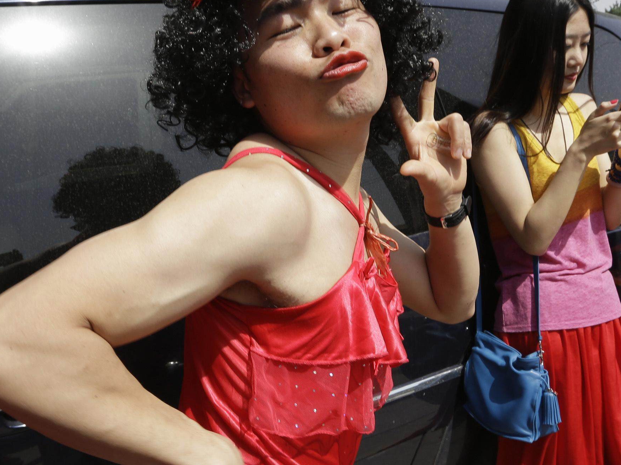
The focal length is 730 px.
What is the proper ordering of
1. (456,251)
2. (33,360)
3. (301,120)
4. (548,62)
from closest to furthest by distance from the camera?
(33,360) < (301,120) < (456,251) < (548,62)

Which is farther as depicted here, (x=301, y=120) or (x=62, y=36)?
(x=62, y=36)

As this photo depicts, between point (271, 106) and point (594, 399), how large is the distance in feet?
4.37

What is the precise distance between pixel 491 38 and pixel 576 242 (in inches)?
27.9

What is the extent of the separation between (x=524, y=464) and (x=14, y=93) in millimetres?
1603

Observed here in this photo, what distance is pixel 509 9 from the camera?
2.00 meters

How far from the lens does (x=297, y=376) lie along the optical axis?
109 cm

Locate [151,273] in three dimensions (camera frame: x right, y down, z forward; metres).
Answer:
(-0.19, 0.05, 0.90)

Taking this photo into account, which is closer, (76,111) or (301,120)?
(301,120)

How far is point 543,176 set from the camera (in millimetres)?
1921

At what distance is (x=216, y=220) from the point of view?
0.94m

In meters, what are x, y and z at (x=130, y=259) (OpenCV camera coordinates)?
(-0.21, 0.03, 0.90)

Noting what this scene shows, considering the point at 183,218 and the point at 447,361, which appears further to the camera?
the point at 447,361

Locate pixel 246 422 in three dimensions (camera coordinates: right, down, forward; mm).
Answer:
(-93, 286, 1108)

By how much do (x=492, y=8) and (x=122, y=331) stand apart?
5.76 feet

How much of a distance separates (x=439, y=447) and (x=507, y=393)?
0.97 feet

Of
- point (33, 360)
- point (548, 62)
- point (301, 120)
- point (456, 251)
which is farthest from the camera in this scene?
point (548, 62)

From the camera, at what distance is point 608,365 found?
1972 millimetres

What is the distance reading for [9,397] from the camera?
0.89 metres

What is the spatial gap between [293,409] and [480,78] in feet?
4.67

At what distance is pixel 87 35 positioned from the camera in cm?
165

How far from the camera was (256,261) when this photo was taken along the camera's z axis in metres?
0.98

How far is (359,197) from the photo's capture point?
1.35 meters
